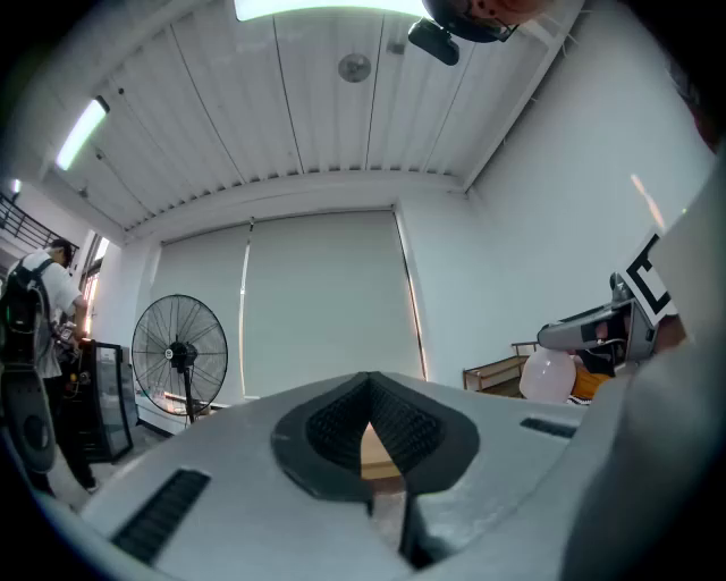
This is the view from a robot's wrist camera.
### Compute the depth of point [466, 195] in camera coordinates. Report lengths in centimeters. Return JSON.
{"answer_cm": 197.4}

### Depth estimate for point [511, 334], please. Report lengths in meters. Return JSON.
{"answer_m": 1.469}

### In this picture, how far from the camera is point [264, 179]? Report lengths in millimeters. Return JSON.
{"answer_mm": 1693}

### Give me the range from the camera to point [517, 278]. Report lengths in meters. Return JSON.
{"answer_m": 1.437}

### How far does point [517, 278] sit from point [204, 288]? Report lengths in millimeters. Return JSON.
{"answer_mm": 3453}

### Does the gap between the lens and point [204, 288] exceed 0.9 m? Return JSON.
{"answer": true}

